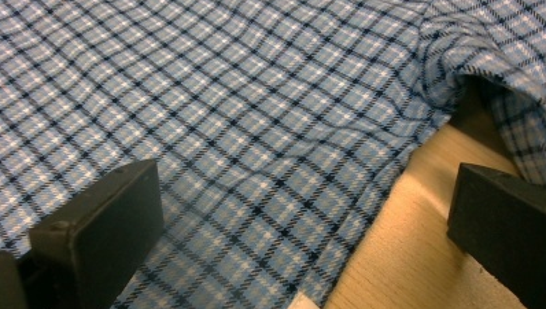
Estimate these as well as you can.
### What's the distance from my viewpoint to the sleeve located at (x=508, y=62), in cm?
8.3 cm

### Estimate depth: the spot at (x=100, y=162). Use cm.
10.6 cm

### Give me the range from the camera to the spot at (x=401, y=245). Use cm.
9.2 cm

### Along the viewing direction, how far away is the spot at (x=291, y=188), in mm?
93 mm

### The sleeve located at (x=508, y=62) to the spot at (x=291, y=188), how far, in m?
0.072 m

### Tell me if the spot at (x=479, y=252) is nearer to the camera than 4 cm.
no

